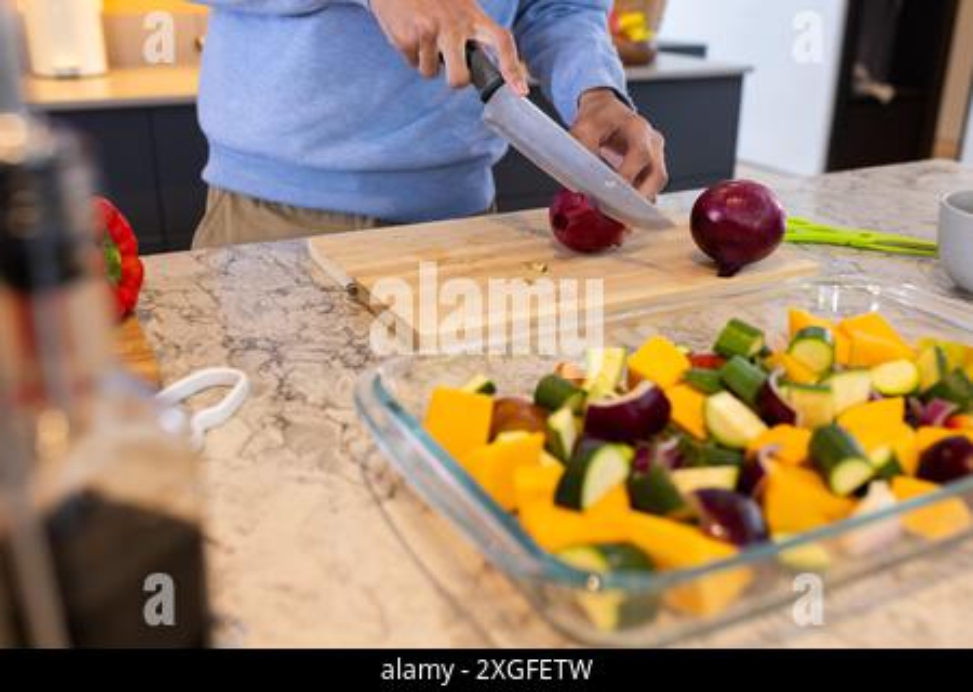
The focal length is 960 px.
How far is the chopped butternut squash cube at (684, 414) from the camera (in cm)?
74.2
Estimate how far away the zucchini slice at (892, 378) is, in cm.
78.2
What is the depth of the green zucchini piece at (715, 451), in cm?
68.2
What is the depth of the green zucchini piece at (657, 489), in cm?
60.0
